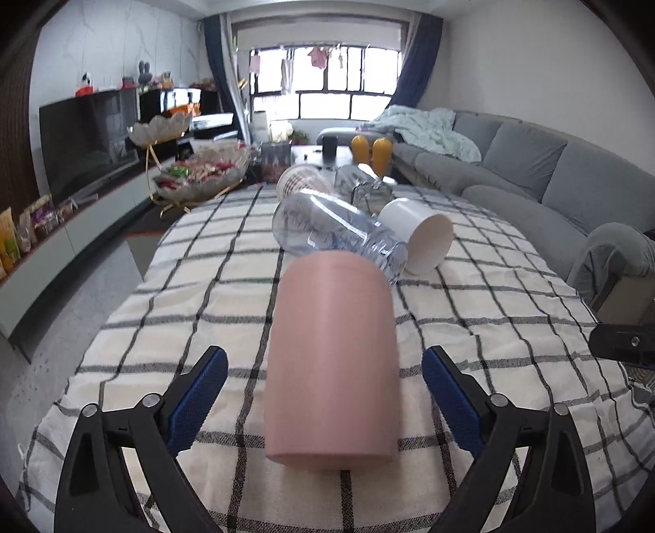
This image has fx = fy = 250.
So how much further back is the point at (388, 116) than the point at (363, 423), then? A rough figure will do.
About 2.3 meters.
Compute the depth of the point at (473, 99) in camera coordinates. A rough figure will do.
About 1.9 meters.
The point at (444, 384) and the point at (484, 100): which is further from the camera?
The point at (484, 100).
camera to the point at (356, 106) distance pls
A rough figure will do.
About 3.8 meters.
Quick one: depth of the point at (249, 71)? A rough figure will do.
About 3.0 meters.
